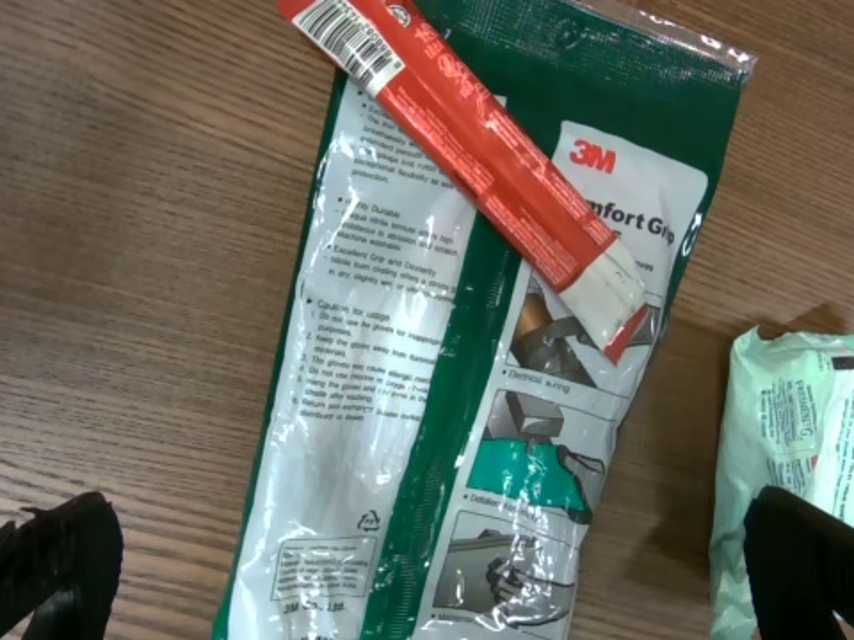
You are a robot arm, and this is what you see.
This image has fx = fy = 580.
Operator: If the photo is rotated 180 degrees, on which side of the white instruction-printed pack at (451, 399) does the pale green wipes packet at (813, 383) appear, right or left? Return JSON.
Robot: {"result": "left"}
Operator: If the pale green wipes packet at (813, 383) were slid straight toward the white instruction-printed pack, would it move right or left across the image? Return JSON.
Robot: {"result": "left"}
